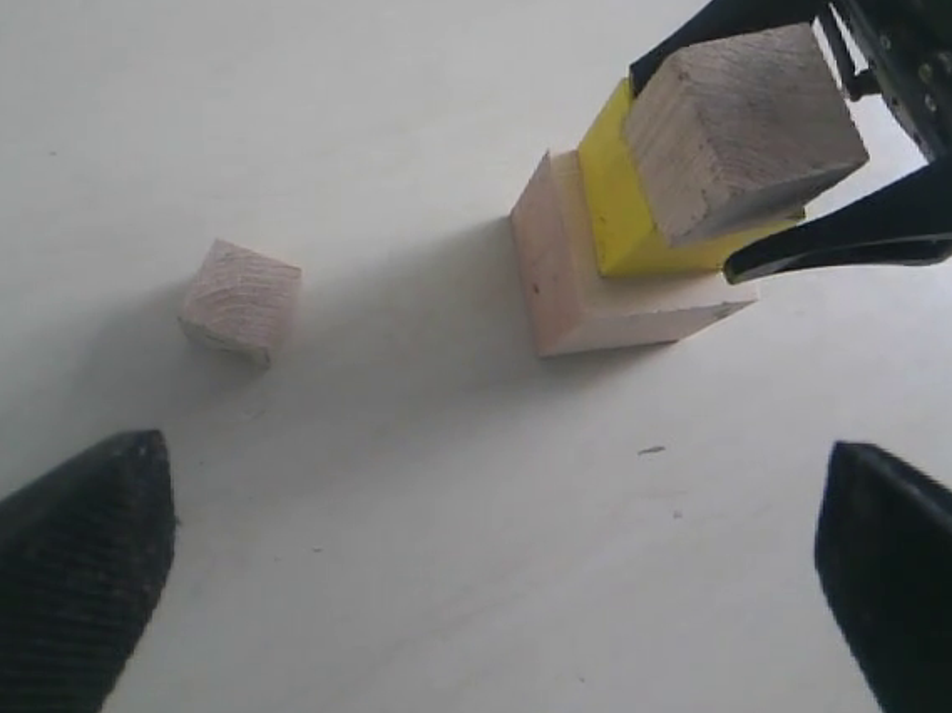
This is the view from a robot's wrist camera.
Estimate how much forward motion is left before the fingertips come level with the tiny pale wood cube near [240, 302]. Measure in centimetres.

22.0 centimetres

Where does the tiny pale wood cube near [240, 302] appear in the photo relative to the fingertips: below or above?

above

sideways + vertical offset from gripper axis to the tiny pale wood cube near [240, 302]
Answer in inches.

4.3 inches to the left and 2.3 inches down

